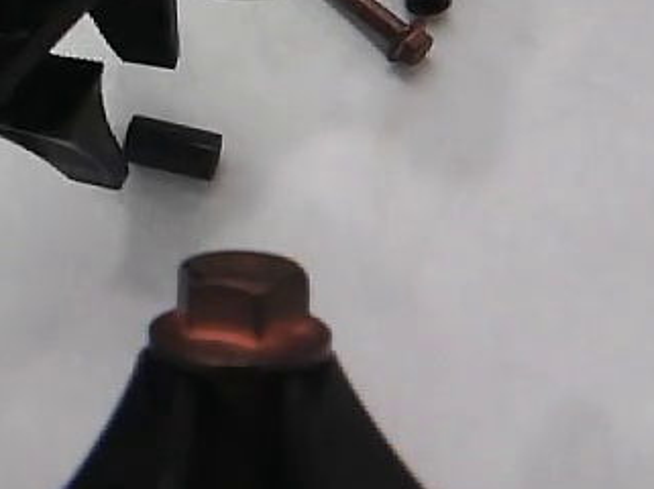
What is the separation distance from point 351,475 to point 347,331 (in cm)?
26.9

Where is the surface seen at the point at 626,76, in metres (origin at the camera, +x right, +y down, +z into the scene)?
(0.117, -0.067, 0.400)

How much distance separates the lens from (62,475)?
33.2 centimetres

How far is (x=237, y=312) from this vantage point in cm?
10.6

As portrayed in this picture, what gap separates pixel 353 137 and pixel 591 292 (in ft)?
0.33

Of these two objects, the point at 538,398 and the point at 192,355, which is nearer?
the point at 192,355

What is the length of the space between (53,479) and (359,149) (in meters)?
0.16

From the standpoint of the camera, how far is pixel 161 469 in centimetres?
8.8

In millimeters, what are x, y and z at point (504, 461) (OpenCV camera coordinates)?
(58, 71, 351)

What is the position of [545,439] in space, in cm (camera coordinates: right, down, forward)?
(7.2, 6.4, 35.5)

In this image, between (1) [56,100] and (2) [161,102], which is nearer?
(1) [56,100]

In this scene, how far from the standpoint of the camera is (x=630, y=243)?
379 millimetres

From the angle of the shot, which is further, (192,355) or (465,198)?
(465,198)

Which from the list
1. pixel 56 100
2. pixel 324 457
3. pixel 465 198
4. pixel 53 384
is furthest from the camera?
pixel 465 198

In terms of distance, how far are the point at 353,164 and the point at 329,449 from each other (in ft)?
0.94

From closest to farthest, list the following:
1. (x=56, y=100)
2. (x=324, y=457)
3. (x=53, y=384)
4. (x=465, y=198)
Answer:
1. (x=324, y=457)
2. (x=56, y=100)
3. (x=53, y=384)
4. (x=465, y=198)

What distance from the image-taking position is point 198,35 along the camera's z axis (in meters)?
0.38

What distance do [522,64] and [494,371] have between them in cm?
12.2

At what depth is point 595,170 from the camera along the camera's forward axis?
1.268 ft

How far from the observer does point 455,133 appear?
0.38m

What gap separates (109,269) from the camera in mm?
353

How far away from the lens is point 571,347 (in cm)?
36.5
